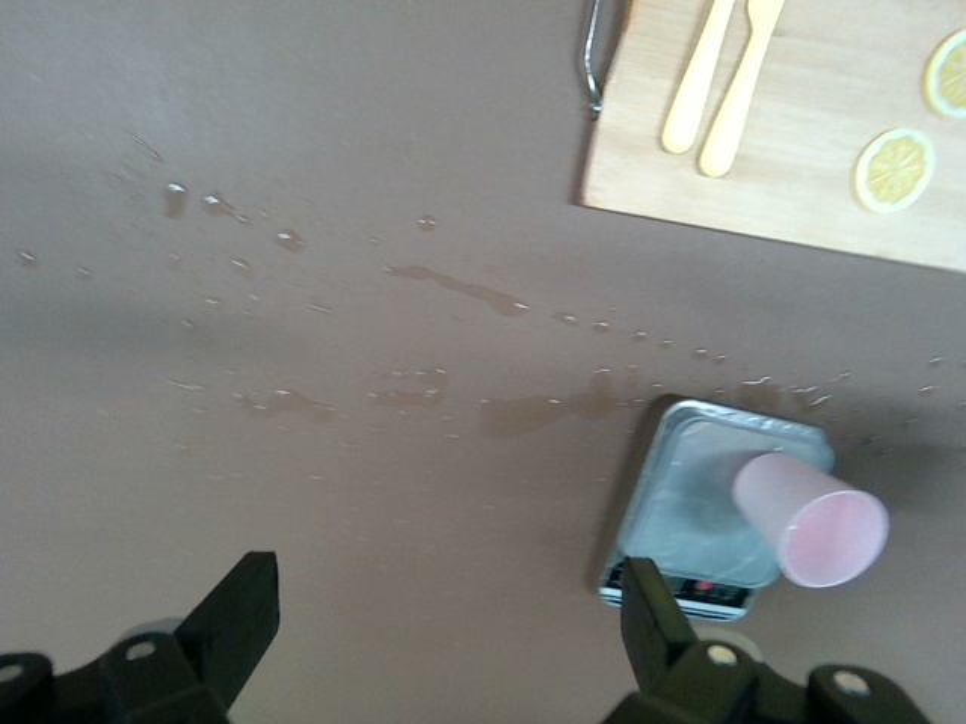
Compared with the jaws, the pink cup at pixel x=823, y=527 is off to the right.
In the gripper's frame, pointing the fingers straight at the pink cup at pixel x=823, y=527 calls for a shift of 0.237 m to the right and 0.065 m down.
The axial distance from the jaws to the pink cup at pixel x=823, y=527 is 0.225 m.
